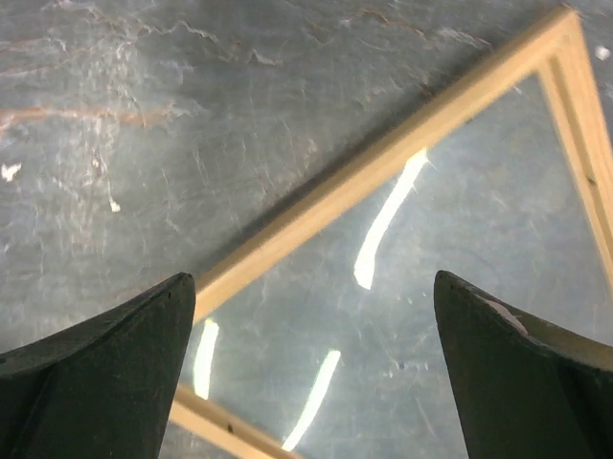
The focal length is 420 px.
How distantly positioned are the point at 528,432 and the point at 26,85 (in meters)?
0.223

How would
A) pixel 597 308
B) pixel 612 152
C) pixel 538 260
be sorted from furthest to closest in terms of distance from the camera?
pixel 597 308 → pixel 538 260 → pixel 612 152

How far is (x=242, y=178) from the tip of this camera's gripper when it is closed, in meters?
0.097

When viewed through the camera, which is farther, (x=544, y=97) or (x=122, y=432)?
(x=544, y=97)

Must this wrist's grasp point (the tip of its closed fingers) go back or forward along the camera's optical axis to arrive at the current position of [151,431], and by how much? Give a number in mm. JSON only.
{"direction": "back", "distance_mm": 38}

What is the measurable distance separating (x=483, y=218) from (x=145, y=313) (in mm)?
233

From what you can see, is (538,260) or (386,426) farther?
(386,426)

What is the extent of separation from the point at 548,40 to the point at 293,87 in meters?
0.139

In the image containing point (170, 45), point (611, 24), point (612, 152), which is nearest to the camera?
point (170, 45)

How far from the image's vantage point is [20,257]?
0.222 metres

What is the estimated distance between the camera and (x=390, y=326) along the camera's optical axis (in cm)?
30.5

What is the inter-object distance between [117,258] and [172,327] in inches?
4.93

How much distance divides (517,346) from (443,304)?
0.166 ft

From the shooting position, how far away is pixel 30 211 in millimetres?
211

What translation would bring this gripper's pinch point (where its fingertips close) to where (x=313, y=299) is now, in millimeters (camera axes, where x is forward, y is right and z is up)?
(128, 3, -28)

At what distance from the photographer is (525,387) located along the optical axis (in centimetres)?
8.2

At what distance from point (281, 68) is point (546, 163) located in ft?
0.597

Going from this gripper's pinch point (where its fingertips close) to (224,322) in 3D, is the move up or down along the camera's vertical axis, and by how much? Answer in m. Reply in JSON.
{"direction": "down", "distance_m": 0.042}

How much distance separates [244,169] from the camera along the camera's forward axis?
0.224 metres

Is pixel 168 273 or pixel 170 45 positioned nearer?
pixel 170 45

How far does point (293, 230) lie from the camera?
244mm

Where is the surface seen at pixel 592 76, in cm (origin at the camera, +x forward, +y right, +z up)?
(23.9, 17.0, 9.1)

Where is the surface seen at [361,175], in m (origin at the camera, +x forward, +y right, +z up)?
(0.234, 0.031, 0.031)

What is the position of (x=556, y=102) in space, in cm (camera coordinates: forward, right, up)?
(24.0, 14.9, 7.5)

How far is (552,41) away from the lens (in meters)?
0.216

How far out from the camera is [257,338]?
0.930ft

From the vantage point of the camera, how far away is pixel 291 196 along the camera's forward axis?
23.7 centimetres
